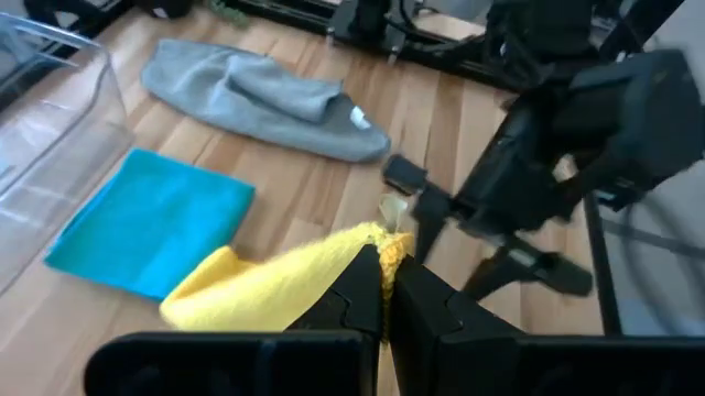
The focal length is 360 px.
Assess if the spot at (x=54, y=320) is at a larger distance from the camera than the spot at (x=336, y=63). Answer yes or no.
no
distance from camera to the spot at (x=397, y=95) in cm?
Maybe 54.5cm.
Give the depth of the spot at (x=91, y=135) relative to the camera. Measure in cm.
The spot at (x=91, y=135) sits about 41.6cm away.
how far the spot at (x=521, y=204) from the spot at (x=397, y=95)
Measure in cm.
Around 33.4cm, point to point.
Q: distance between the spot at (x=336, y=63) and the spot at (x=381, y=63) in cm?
It comes to 7.5cm.
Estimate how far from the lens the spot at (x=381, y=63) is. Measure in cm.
58.2cm.
